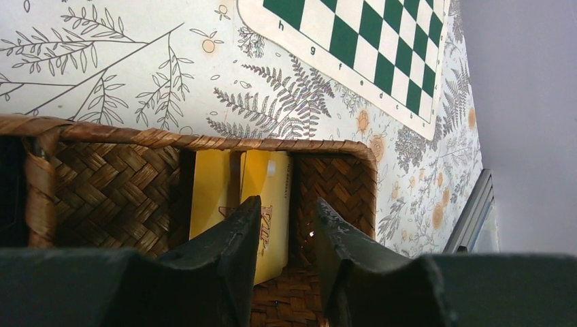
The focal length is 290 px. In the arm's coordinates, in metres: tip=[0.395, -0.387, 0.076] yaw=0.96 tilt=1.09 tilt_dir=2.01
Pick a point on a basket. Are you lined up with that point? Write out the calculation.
Basket: pixel (111, 174)
Where the gripper would land, going straight down: (225, 195)
Gap right in the image ~ -0.066 m
Gap up in the image ~ 0.015 m
Image right, in the arm's axes = (cos(yaw), sin(yaw)) = (cos(0.96), sin(0.96)) = (0.574, 0.819)
Image up, in the arm's axes = (-sin(yaw), cos(yaw)) = (-0.819, 0.574)
Move = gap right * image right + gap up * image up = -0.066 * (0.574, 0.819) + 0.015 * (-0.819, 0.574) = (-0.050, -0.045) m
Target = tip + move = (0.395, -0.387) + (-0.050, -0.045) = (0.345, -0.432) m
Distance to move = sqrt((-0.050)**2 + (-0.045)**2) = 0.067 m
Lined up (within 0.02 m)? 0.067 >= 0.02, so no
